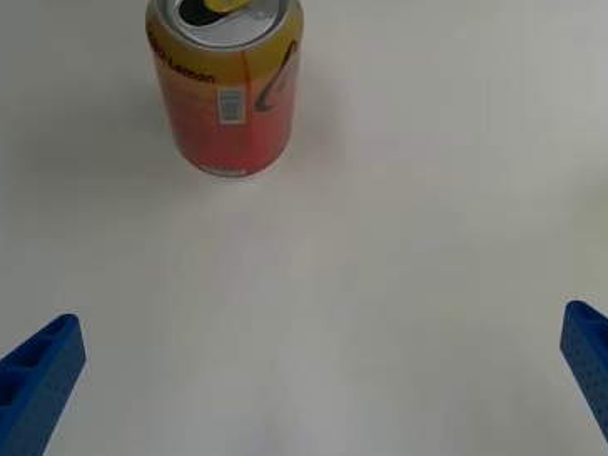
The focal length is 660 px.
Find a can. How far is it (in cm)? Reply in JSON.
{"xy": [224, 40], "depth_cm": 25.4}
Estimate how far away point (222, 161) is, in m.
0.33
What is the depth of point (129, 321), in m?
0.31
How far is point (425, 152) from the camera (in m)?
0.38
